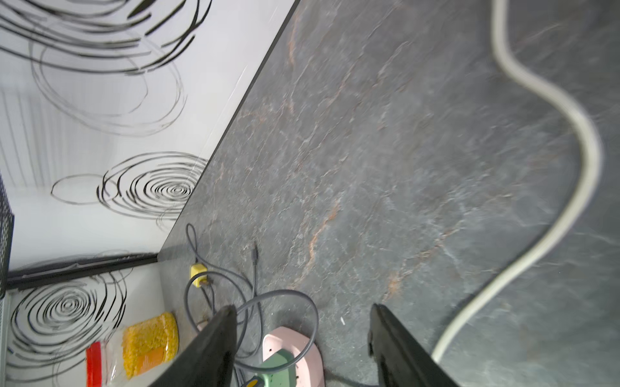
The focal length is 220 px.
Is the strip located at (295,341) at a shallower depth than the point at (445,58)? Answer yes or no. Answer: No.
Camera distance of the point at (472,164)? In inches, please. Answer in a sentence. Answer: Looking through the camera, the point at (472,164) is about 7.1 in away.
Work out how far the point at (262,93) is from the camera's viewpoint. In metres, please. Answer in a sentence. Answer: The depth of the point at (262,93) is 0.377 m.
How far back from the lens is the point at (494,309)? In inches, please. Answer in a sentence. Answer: The point at (494,309) is at a depth of 6.7 in.
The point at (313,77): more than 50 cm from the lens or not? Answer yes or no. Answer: No.
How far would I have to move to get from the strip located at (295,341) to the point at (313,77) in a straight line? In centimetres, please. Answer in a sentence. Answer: Measured in 3D, the distance from the strip located at (295,341) to the point at (313,77) is 33.8 cm.
